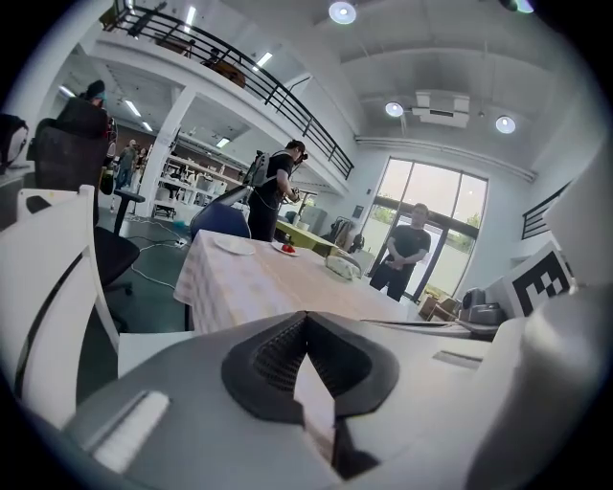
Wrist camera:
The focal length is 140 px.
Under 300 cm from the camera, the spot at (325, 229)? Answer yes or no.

No.

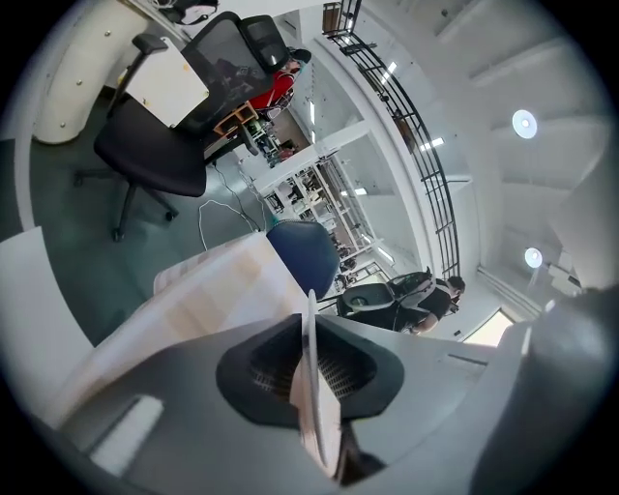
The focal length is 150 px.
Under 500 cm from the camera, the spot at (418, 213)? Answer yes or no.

Yes.

